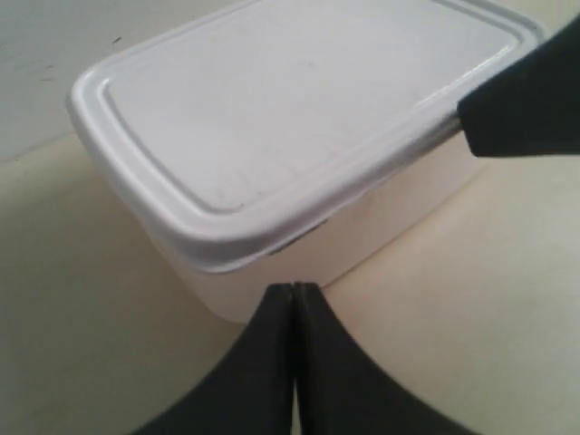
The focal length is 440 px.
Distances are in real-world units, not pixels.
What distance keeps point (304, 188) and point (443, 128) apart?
2.13 inches

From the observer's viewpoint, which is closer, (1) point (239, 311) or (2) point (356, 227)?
(1) point (239, 311)

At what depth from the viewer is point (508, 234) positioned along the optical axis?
7.98 inches

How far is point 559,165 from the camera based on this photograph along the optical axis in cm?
23.0

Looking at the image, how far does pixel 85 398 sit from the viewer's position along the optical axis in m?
0.16

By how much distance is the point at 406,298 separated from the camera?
184mm

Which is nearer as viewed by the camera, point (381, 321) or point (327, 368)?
point (327, 368)

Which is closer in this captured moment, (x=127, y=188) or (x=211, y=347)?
(x=127, y=188)

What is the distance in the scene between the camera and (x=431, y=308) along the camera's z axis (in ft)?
0.59

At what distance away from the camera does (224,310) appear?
0.18m

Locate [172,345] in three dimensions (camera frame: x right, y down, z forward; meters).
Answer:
(-0.045, 0.058, 0.175)

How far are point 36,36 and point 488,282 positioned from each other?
240 mm

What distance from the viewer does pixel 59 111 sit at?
0.25 m

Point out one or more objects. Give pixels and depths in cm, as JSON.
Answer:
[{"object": "white container", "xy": [299, 118], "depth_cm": 16.0}]

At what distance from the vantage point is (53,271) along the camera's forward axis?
20.1 cm

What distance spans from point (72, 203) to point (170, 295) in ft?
0.27

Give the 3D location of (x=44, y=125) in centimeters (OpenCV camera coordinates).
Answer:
(-13.7, -4.0, 25.3)

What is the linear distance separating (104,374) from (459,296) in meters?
0.14
